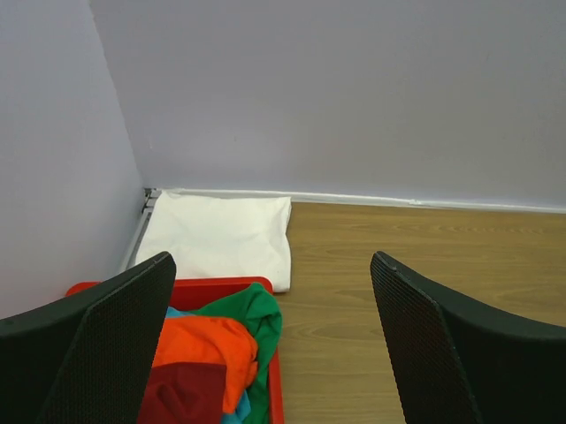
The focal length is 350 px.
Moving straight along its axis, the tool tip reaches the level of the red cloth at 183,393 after 1 cm.
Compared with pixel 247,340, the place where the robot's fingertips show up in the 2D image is higher.
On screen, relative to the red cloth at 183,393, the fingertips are higher.
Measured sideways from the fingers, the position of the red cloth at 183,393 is 11 cm left.
